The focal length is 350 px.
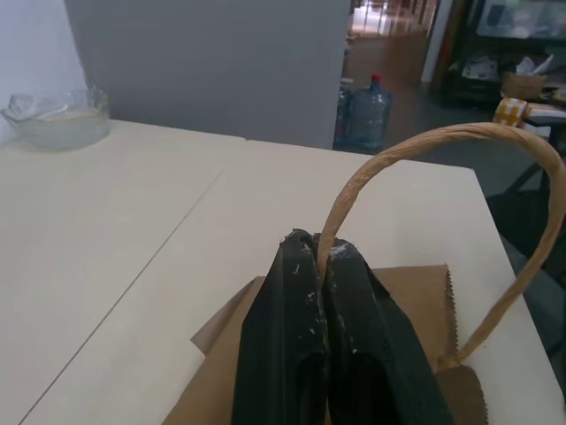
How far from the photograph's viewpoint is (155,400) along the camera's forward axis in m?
0.258

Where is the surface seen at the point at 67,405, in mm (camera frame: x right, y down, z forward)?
(-159, 140, 254)

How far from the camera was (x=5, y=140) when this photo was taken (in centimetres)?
61.1

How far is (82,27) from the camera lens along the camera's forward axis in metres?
0.694

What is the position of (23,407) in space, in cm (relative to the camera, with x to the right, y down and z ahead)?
(-18.9, 14.1, 25.2)

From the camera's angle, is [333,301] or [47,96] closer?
[333,301]

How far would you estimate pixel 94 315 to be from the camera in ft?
1.049

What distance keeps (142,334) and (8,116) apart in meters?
0.492

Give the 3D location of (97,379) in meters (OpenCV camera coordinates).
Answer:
(-0.145, 0.129, 0.270)

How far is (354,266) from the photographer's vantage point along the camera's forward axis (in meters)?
0.074

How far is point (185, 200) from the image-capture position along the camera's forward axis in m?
0.479

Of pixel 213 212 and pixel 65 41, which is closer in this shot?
pixel 213 212

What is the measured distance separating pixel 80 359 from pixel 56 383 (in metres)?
0.023

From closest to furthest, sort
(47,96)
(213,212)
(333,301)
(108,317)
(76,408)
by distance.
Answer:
(333,301) → (76,408) → (108,317) → (213,212) → (47,96)

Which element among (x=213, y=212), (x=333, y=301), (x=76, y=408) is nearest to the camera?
(x=333, y=301)

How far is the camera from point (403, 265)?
0.378 metres

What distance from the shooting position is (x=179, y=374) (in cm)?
27.4

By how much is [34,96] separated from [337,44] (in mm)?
581

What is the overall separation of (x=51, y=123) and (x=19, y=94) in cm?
14.7

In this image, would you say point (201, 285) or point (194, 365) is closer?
point (194, 365)

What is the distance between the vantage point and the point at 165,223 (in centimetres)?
43.7

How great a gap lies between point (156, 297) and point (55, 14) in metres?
0.650

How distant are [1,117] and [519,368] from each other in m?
0.811
